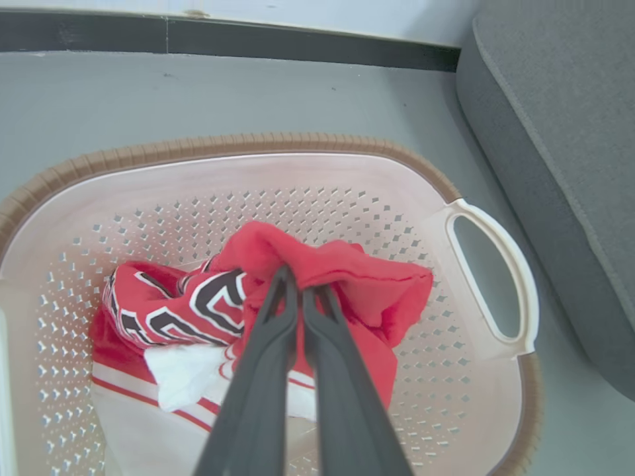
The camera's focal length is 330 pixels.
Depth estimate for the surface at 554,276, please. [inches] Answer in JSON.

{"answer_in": 15.6}

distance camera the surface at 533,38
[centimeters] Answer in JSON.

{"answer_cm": 34.6}

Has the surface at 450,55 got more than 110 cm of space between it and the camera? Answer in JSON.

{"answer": false}

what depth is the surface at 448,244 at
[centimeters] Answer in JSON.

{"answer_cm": 24.3}

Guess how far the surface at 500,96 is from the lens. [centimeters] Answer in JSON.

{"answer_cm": 39.1}

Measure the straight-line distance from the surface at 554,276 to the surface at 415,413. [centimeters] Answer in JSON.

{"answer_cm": 27.4}

